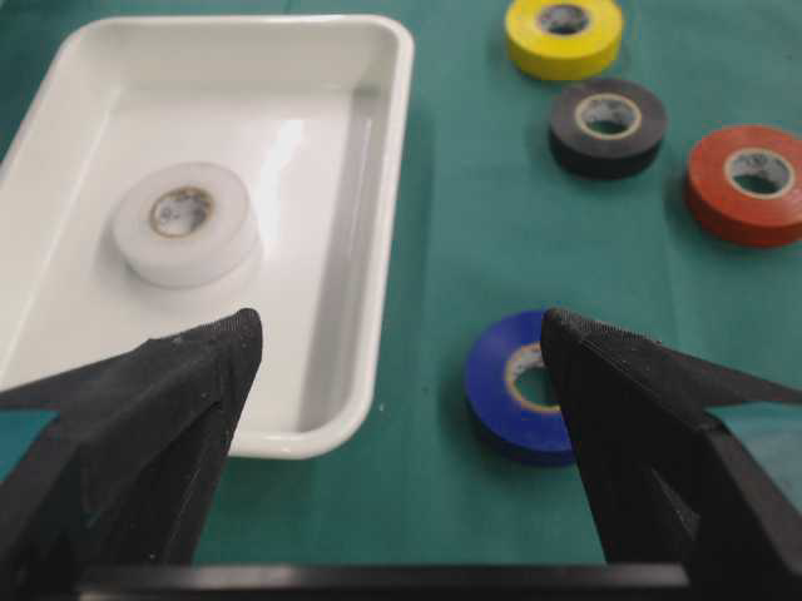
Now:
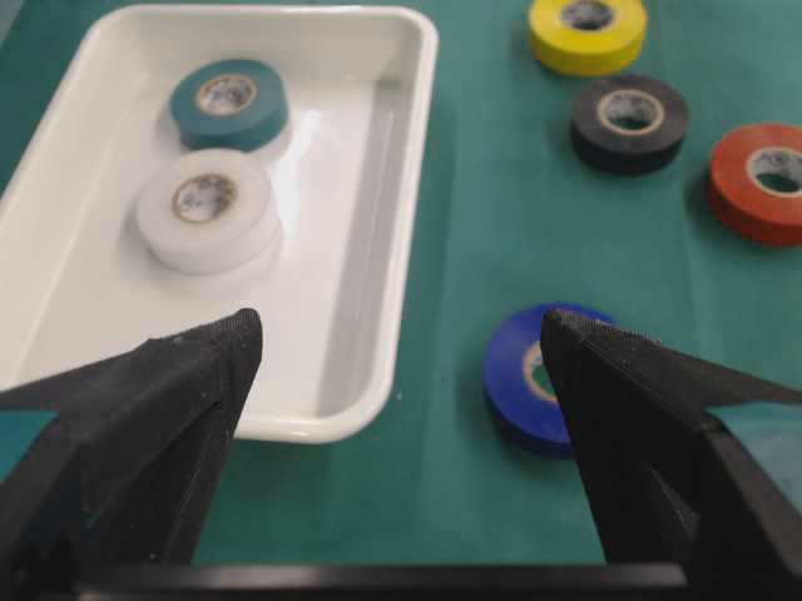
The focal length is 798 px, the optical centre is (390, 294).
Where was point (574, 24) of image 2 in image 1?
[550, 29]
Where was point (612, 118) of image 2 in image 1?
[589, 123]
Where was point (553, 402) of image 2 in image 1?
[537, 410]
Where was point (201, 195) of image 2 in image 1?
[179, 209]
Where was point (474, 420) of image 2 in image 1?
[457, 430]
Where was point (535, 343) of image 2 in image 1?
[516, 351]
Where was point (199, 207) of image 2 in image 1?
[178, 220]
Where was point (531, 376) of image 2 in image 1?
[514, 384]
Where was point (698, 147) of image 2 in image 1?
[677, 149]
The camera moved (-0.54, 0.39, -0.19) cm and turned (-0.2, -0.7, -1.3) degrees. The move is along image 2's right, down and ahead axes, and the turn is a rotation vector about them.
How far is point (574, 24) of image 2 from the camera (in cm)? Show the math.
Same point in image 1: (550, 29)
Lens distortion: small
Without the rotation = (550, 29) rotated by (0.2, 0.7, 1.3) degrees = (566, 29)
Disparity in x = 566 − 574 = -8 px, too small to triangulate
Depth by eye ≈ 52.1 cm
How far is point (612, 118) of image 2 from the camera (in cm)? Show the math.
Same point in image 1: (589, 123)
Lens distortion: small
Without the rotation = (589, 123) rotated by (0.2, 0.7, 1.3) degrees = (603, 124)
Disparity in x = 603 − 612 = -9 px, too small to triangulate
Depth by eye ≈ 48.3 cm
